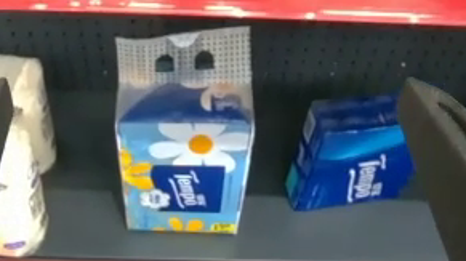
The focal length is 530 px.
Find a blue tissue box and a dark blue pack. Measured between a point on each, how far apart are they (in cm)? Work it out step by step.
Blue tissue box: pixel (184, 154), depth ≈ 53.1 cm
Dark blue pack: pixel (354, 154), depth ≈ 58.3 cm
Gap in the image plane ≈ 18.8 cm
Depth gap = 58.3 − 53.1 = 5.2 cm
Distance = √(gap in the image plane² + depth gap²) = √(18.8² + 5.2²) = 19.5 cm
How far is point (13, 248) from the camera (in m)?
0.613
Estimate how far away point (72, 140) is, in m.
0.740
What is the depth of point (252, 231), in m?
0.646
